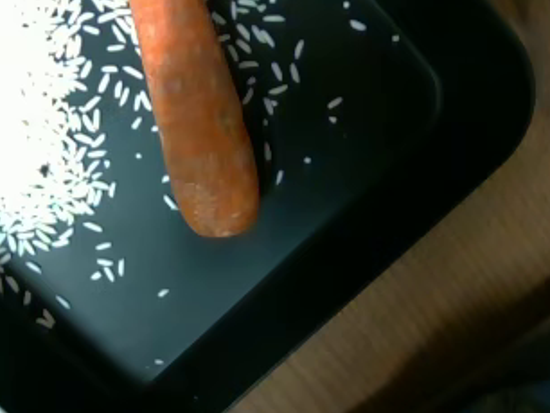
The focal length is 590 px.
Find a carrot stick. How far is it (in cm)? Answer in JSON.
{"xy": [209, 160], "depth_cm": 18.1}
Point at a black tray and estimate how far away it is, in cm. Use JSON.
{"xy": [117, 406], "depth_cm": 21.9}
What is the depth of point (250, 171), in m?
0.187
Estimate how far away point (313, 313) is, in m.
0.185
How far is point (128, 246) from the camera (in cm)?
21.0
